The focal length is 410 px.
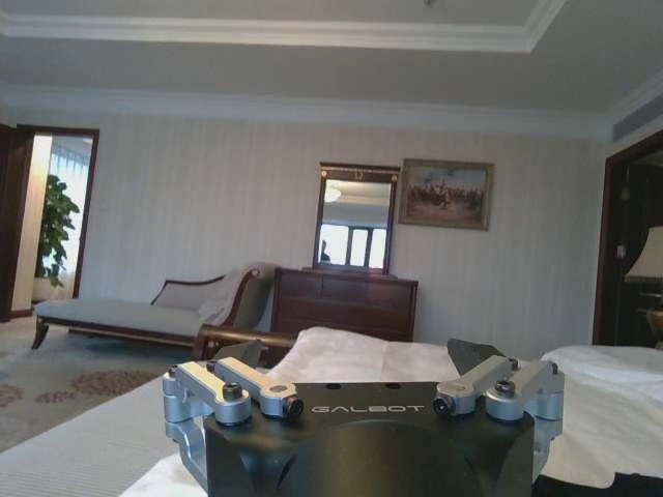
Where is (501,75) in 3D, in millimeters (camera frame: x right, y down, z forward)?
(1259, -1337, 3042)

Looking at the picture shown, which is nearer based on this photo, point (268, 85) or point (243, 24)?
point (243, 24)

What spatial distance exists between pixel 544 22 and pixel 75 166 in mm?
4362

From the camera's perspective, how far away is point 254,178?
385.2 centimetres

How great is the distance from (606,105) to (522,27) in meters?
1.26

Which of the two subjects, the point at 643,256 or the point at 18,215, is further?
the point at 18,215

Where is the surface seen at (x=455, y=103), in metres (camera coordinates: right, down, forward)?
(1.066, -1.320, 3.571)

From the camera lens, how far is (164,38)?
2.99m

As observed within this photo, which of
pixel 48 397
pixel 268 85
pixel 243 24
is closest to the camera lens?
pixel 48 397

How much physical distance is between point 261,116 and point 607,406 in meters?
3.60

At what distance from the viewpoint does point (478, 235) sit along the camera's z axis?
3.61 m

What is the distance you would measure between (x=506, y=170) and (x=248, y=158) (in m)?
2.36

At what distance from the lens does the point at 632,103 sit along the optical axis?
314.8 cm

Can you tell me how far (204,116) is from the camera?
12.900ft

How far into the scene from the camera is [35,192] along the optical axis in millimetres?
4298

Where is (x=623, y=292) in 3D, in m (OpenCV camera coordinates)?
(2.334, 0.316, 3.272)

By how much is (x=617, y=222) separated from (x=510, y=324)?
1.21 m

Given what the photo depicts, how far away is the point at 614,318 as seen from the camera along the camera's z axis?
3.29 meters

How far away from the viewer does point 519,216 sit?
358.2 centimetres

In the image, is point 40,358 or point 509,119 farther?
point 509,119

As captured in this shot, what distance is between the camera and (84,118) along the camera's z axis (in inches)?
160.10

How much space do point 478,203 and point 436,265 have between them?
662mm

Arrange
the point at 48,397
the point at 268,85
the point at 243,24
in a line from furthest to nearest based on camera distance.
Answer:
the point at 268,85, the point at 243,24, the point at 48,397
